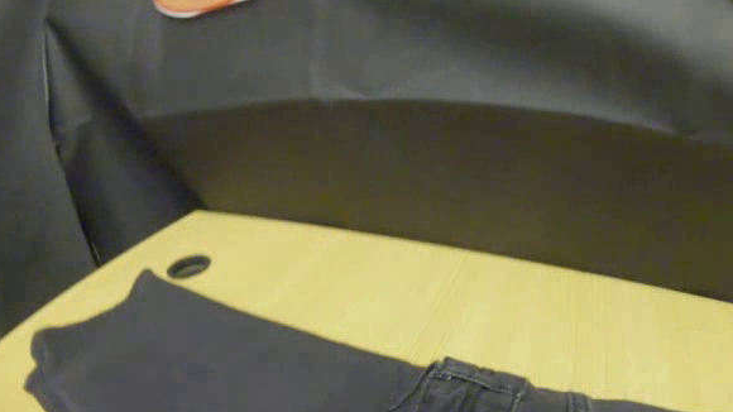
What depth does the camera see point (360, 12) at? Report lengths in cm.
39.3 cm.
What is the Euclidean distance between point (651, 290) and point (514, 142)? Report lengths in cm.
22.5 cm.
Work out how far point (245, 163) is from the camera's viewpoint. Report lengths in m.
0.537 m.
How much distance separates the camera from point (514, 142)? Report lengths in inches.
14.6 in.
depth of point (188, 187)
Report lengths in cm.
60.7 cm.
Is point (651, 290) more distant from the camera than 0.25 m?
Yes.
